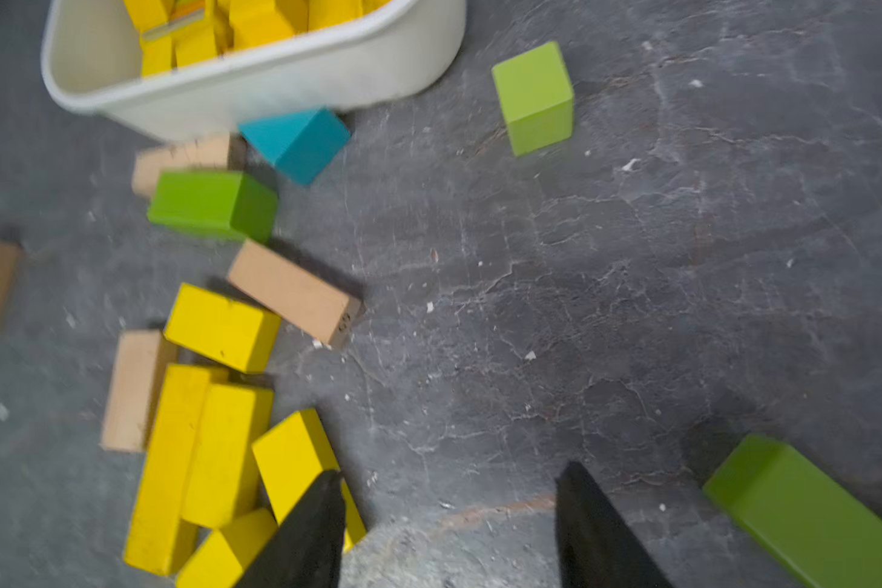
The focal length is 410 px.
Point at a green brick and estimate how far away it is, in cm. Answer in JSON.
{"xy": [215, 204], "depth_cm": 21.8}
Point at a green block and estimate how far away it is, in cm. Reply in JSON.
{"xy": [868, 575], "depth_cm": 11.7}
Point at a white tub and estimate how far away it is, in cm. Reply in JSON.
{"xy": [360, 63], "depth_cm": 19.2}
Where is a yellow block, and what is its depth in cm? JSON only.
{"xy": [162, 537], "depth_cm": 19.9}
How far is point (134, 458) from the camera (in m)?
0.232
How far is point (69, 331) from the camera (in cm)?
26.8
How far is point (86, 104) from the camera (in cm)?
20.9
